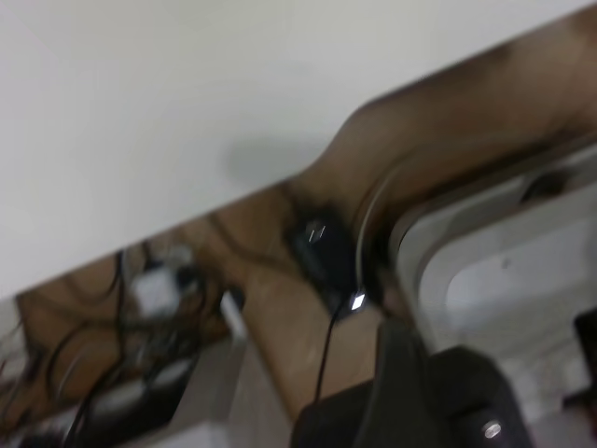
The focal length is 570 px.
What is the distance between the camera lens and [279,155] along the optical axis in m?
0.393

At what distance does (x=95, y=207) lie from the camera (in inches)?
15.74

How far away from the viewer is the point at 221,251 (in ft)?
2.045

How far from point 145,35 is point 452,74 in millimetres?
326

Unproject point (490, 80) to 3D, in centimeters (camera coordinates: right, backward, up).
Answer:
(18.9, -58.7, 15.3)

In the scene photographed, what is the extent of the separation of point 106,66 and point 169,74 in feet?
0.135

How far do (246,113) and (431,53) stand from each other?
0.129 meters

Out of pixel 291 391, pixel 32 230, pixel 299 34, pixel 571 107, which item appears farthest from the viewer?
pixel 291 391

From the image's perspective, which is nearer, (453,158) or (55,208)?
(55,208)

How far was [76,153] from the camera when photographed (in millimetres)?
393

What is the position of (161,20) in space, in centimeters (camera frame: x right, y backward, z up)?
(-9.3, -37.5, 13.8)

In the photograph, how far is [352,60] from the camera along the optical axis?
38.1cm

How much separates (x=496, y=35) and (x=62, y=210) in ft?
1.037

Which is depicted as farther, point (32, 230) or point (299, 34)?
point (32, 230)

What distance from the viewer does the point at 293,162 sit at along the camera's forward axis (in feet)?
1.294

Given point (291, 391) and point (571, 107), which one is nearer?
point (571, 107)

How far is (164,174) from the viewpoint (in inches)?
15.58

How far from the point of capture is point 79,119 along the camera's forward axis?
38.8 centimetres

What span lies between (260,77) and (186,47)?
0.052 metres

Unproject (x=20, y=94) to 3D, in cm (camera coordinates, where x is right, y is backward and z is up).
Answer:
(-19.0, -38.5, 9.1)

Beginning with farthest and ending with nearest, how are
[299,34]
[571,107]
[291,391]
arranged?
[291,391], [571,107], [299,34]

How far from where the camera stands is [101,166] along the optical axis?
0.394 m

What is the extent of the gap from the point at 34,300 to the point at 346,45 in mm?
454
